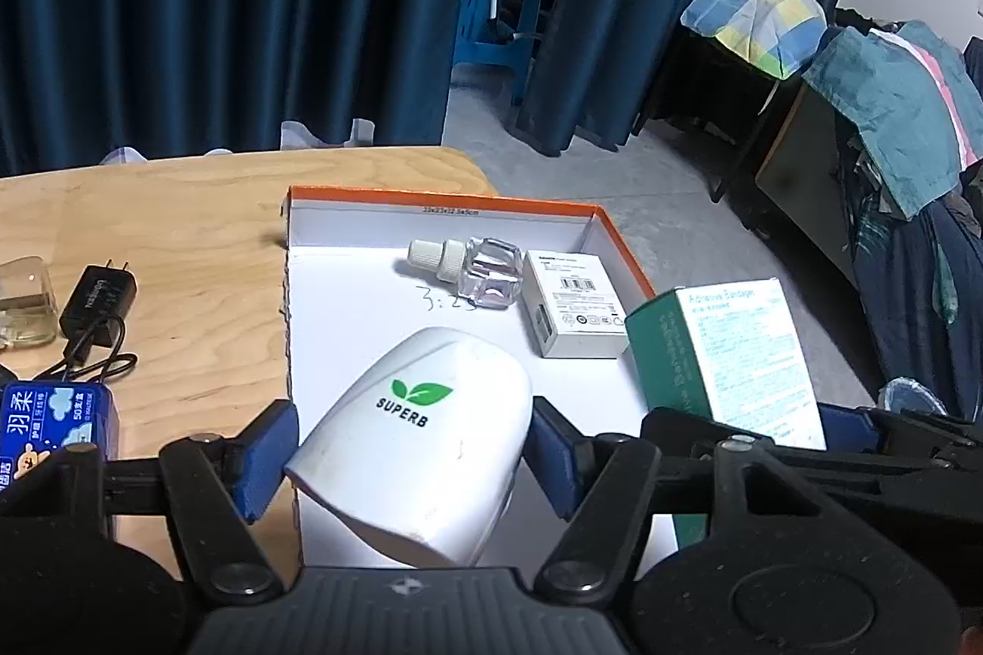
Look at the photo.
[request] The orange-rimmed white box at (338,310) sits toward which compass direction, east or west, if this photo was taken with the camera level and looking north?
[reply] West.
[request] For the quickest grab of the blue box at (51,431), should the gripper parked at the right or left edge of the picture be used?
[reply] Left.
